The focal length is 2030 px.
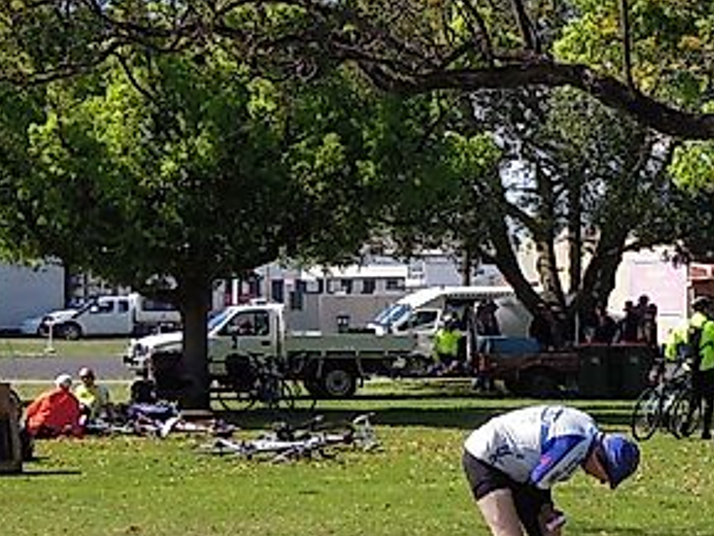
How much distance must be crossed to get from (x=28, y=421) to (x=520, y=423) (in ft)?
55.0

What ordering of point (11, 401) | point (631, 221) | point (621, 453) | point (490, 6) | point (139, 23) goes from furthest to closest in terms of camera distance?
point (631, 221)
point (11, 401)
point (490, 6)
point (139, 23)
point (621, 453)

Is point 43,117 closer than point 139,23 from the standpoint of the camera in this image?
No

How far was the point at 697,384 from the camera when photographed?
2585 centimetres

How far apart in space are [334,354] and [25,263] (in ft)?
24.5

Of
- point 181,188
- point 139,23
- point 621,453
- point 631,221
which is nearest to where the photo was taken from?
point 621,453

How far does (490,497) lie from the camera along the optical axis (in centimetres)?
1004

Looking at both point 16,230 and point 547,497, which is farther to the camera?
point 16,230

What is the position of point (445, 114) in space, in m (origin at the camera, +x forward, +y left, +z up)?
(32.09, -1.41, 2.41)

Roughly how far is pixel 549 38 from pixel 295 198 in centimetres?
483

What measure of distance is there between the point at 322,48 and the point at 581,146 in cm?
3008

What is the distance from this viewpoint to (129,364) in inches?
1694

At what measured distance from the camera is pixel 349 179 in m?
29.7

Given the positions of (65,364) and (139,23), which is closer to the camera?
(139,23)

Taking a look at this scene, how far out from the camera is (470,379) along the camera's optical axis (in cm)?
4366

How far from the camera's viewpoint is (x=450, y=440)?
25.8 meters

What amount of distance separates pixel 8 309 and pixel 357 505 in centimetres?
5967

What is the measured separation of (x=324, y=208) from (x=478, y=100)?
39.4ft

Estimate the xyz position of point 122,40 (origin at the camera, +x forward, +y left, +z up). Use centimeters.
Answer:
(1467, 165, 161)

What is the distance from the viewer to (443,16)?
635 inches

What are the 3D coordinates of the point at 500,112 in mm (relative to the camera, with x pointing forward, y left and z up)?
(43053, -3039, 3300)

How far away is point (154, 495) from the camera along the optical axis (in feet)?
61.9

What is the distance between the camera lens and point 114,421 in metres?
27.2
